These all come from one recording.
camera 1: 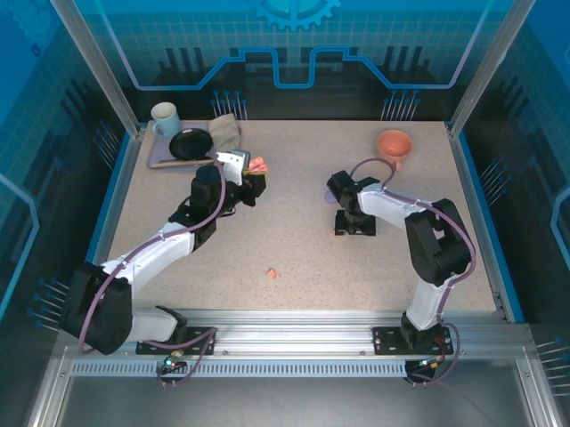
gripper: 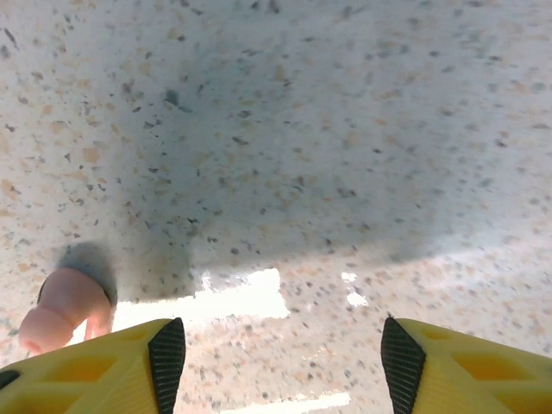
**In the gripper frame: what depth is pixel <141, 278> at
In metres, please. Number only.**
0.103

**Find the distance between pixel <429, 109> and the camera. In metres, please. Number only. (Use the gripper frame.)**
0.098

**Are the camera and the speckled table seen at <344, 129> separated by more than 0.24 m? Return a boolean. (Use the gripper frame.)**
false

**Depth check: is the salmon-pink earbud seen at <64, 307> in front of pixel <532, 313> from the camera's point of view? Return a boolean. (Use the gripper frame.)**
true

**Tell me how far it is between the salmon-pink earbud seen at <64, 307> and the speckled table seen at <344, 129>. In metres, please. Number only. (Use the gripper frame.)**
0.093

